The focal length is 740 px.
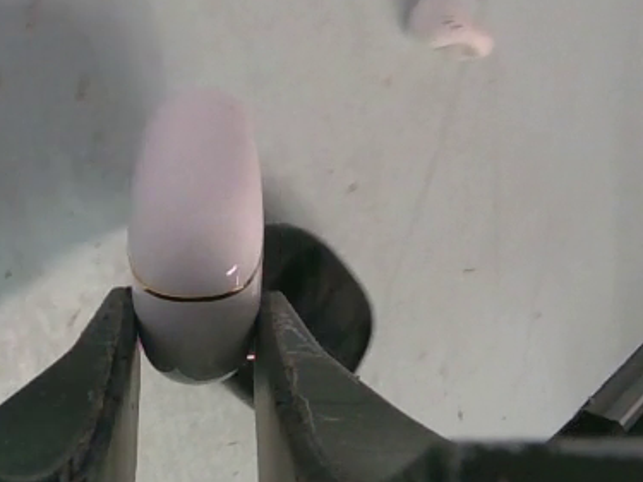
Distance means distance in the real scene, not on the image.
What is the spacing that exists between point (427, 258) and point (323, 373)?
0.526 feet

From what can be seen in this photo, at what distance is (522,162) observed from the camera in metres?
0.29

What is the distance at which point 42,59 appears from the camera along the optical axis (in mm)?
143

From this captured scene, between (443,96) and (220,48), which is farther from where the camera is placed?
(443,96)

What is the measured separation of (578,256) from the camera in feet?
1.12

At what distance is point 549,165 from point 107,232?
19.9 cm

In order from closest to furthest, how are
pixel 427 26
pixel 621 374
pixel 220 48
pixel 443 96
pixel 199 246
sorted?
pixel 199 246 → pixel 220 48 → pixel 427 26 → pixel 443 96 → pixel 621 374

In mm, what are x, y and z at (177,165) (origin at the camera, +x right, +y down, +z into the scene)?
(-25, -13, 122)

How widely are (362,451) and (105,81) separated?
0.11 m

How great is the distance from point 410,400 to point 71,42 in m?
0.18

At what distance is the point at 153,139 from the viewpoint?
0.13 metres

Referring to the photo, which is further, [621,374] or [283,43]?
[621,374]

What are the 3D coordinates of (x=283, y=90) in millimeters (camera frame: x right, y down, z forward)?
(-10, -40, 193)

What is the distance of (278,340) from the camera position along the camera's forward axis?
114mm

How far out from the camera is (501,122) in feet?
0.90

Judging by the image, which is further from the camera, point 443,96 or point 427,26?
point 443,96

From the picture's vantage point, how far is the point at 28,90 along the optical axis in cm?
14.2

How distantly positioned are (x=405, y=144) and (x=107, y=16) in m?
0.11

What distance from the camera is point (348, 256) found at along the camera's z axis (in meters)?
0.23

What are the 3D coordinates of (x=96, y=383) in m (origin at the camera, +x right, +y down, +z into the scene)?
(-0.029, 0.018, 0.093)

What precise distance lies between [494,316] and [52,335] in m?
0.19

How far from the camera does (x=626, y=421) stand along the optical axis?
1.383ft

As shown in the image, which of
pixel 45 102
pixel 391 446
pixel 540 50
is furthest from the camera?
pixel 540 50
